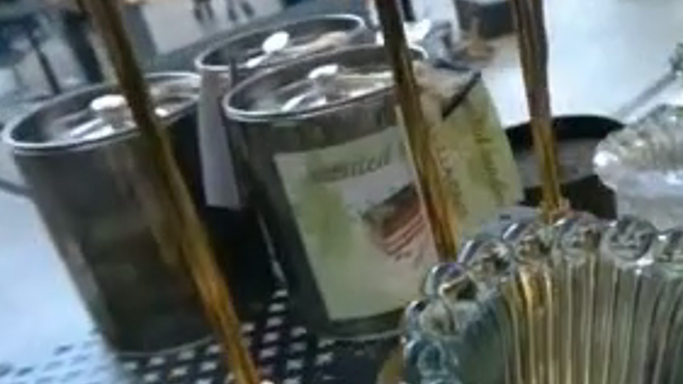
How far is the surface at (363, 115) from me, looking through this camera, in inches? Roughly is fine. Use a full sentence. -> The surface at (363, 115) lies at roughly 11 inches from the camera.
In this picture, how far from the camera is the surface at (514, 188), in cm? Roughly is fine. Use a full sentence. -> The surface at (514, 188) appears at a camera distance of 29 centimetres.
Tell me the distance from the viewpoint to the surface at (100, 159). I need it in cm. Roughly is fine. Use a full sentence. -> The camera sees the surface at (100, 159) at a depth of 31 centimetres.
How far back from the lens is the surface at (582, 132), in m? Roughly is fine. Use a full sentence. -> The surface at (582, 132) is at a depth of 0.59 metres.
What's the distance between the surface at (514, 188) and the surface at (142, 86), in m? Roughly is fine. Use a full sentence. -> As the crow flies, the surface at (514, 188) to the surface at (142, 86) is 0.15 metres.
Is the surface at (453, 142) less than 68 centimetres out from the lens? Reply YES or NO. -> YES.
